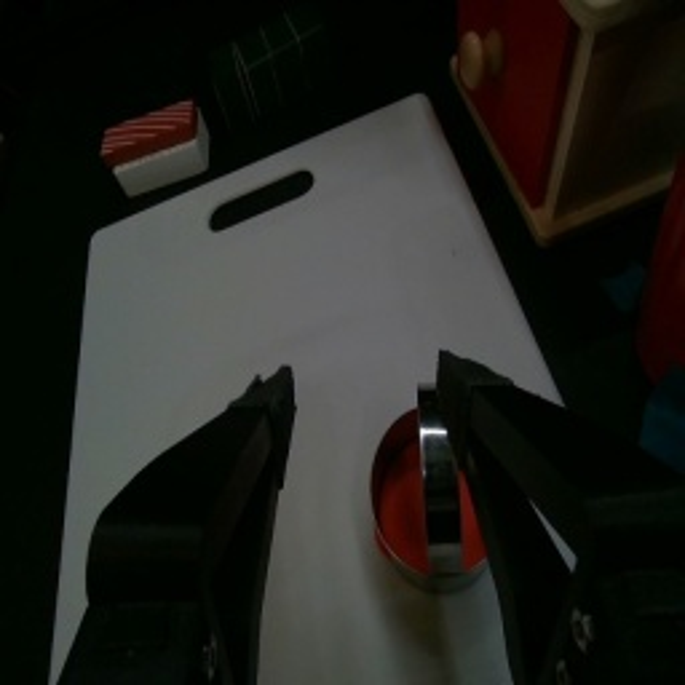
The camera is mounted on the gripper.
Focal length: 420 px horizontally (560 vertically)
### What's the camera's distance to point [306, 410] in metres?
around 0.239 metres

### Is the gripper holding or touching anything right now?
It seems to be touching the metal cutter's handle, but not gripping it.

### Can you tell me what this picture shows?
A dim view down past two black gripper fingers shows a white cutting board with a round metal cutter around something red, with a red-and-white striped block and a red and wooden toy cabinet nearby.

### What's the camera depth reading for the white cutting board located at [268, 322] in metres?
around 0.265 metres

